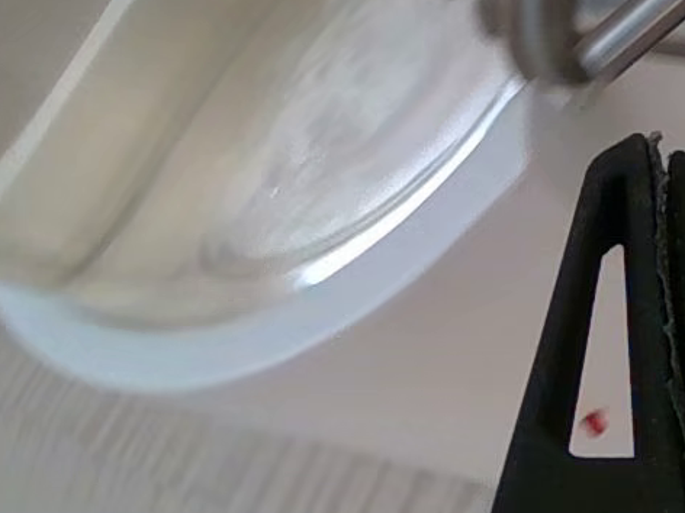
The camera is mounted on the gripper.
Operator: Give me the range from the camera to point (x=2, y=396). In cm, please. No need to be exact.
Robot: approx. 67 cm
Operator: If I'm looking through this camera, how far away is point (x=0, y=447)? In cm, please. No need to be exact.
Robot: approx. 65 cm
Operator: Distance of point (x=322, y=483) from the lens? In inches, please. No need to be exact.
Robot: approx. 19 in
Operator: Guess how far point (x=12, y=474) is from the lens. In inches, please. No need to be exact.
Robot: approx. 25 in
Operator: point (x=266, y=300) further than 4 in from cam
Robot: yes
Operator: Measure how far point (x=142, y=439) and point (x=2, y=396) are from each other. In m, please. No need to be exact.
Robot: approx. 0.14 m
